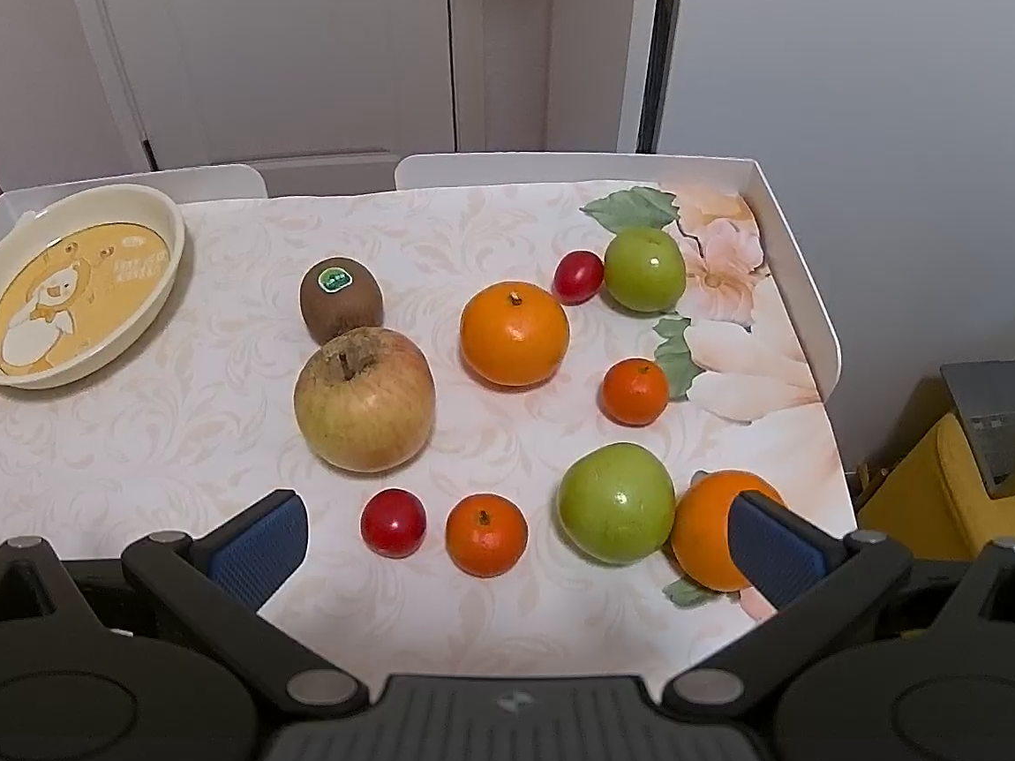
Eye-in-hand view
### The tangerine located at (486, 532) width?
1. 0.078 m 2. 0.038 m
2

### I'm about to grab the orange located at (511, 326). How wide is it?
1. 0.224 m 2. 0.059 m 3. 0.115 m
2

